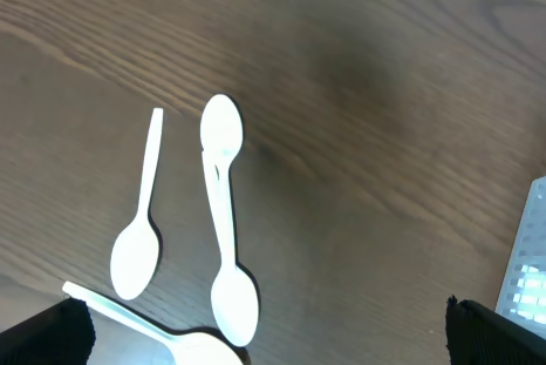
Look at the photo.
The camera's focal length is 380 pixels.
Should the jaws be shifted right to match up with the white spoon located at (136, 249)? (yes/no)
No.
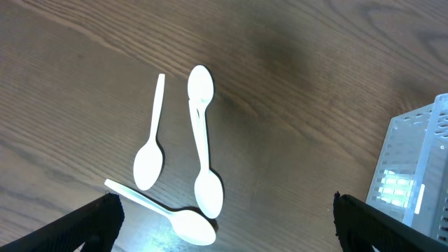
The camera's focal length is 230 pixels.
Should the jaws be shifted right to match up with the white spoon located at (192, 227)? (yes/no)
No.
